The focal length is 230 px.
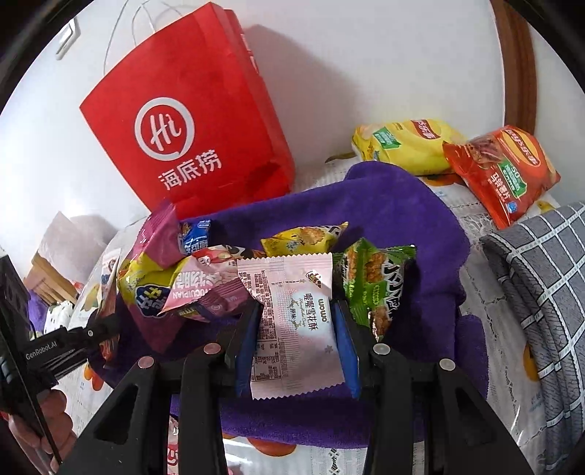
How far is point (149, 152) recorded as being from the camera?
0.221 m

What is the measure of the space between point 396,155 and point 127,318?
371mm

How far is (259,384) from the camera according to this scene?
9.9 cm

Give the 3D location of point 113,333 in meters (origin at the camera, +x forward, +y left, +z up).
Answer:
(0.145, 0.169, -0.078)

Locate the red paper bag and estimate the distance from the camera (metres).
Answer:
(190, 121), 0.200 metres

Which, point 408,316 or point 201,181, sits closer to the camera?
point 408,316

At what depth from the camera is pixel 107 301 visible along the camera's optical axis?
15.5cm

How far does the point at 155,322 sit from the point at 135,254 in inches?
2.47

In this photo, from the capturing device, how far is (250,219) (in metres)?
0.243

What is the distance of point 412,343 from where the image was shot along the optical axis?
4.52 inches

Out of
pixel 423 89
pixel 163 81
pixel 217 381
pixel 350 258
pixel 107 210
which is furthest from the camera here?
pixel 107 210

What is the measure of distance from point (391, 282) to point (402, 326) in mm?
35

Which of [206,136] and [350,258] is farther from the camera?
[206,136]

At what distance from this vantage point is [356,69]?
24.8 centimetres

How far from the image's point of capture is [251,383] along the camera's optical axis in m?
0.100

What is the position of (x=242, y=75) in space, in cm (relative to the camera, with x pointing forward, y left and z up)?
(17.0, 5.4, 17.4)

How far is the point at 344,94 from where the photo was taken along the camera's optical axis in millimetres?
281

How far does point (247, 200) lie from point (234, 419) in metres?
0.254

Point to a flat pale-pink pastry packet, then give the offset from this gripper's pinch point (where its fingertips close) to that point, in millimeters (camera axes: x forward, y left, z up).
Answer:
(293,322), offset (-17, 3, -2)
